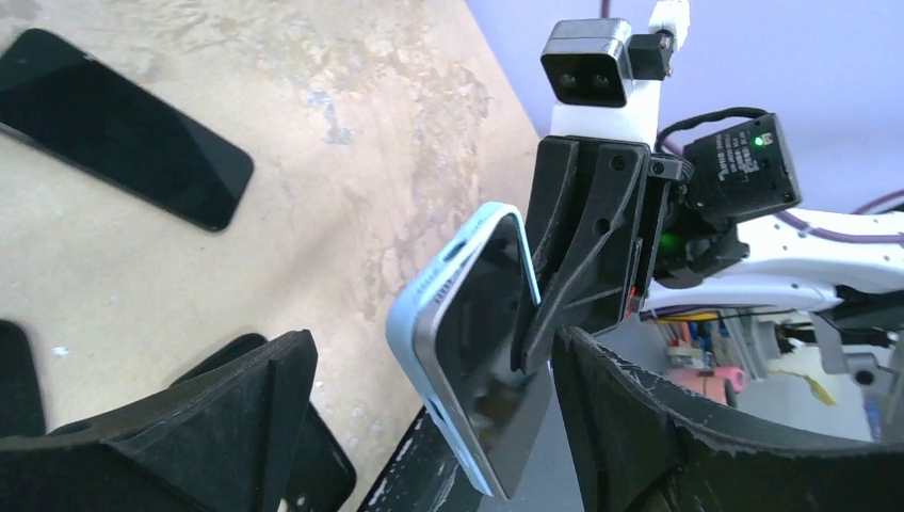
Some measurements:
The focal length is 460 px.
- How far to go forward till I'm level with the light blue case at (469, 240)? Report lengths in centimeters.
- 3.1 cm
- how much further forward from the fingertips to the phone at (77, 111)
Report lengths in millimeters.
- 176 mm
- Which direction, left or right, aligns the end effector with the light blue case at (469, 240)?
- right
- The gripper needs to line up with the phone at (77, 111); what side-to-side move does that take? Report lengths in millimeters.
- 228 mm left
